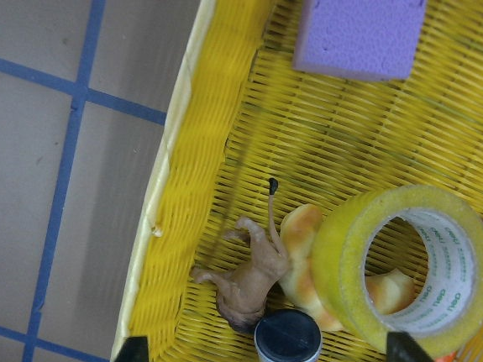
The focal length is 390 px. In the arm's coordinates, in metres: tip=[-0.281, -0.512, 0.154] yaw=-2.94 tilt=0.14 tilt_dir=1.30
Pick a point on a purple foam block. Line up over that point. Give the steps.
Purple foam block: at (360, 38)
Spot straight below the gripper: (263, 245)
Error right in the image: about 0.055 m
Error up in the image: about 0.131 m
Image right, in the arm's axes = (cos(yaw), sin(yaw)) = (cos(-2.94), sin(-2.94)) = (-0.980, -0.200)
Image up, in the arm's axes = (-sin(yaw), cos(yaw)) = (0.200, -0.980)
Move = error right * image right + error up * image up = 0.055 * (-0.980, -0.200) + 0.131 * (0.200, -0.980) = (-0.028, -0.139) m
New position = tip + move = (-0.281, -0.512) + (-0.028, -0.139) = (-0.309, -0.651) m
Distance to move = sqrt((-0.028)^2 + (-0.139)^2) = 0.142 m
Lined up already (within 0.02 m)? 0.142 >= 0.02, so no
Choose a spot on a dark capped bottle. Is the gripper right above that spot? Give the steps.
Dark capped bottle: at (287, 353)
Spot straight below the gripper: (263, 245)
Error right in the image: about 0.016 m
Error up in the image: about -0.072 m
Image right, in the arm's axes = (cos(yaw), sin(yaw)) = (cos(-2.94), sin(-2.94)) = (-0.980, -0.200)
Image up, in the arm's axes = (-sin(yaw), cos(yaw)) = (0.200, -0.980)
Move = error right * image right + error up * image up = 0.016 * (-0.980, -0.200) + (-0.072) * (0.200, -0.980) = (-0.030, 0.067) m
New position = tip + move = (-0.281, -0.512) + (-0.030, 0.067) = (-0.311, -0.445) m
Distance to move = sqrt((-0.030)^2 + 0.067^2) = 0.073 m
Lined up (within 0.02 m)? 0.073 >= 0.02, so no
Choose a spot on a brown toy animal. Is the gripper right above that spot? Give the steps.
Brown toy animal: at (251, 281)
Spot straight below the gripper: (263, 245)
Error right in the image: about -0.009 m
Error up in the image: about -0.029 m
Image right, in the arm's axes = (cos(yaw), sin(yaw)) = (cos(-2.94), sin(-2.94)) = (-0.980, -0.200)
Image up, in the arm's axes = (-sin(yaw), cos(yaw)) = (0.200, -0.980)
Move = error right * image right + error up * image up = -0.009 * (-0.980, -0.200) + (-0.029) * (0.200, -0.980) = (0.003, 0.030) m
New position = tip + move = (-0.281, -0.512) + (0.003, 0.030) = (-0.278, -0.482) m
Distance to move = sqrt(0.003^2 + 0.030^2) = 0.030 m
Lined up (within 0.02 m)? 0.030 >= 0.02, so no
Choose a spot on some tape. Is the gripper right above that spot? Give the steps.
Tape: at (339, 252)
Spot straight below the gripper: (263, 245)
Error right in the image: about 0.049 m
Error up in the image: about 0.003 m
Image right, in the arm's axes = (cos(yaw), sin(yaw)) = (cos(-2.94), sin(-2.94)) = (-0.980, -0.200)
Image up, in the arm's axes = (-sin(yaw), cos(yaw)) = (0.200, -0.980)
Move = error right * image right + error up * image up = 0.049 * (-0.980, -0.200) + 0.003 * (0.200, -0.980) = (-0.047, -0.013) m
New position = tip + move = (-0.281, -0.512) + (-0.047, -0.013) = (-0.328, -0.525) m
Distance to move = sqrt((-0.047)^2 + (-0.013)^2) = 0.049 m
Lined up (within 0.02 m)? 0.049 >= 0.02, so no
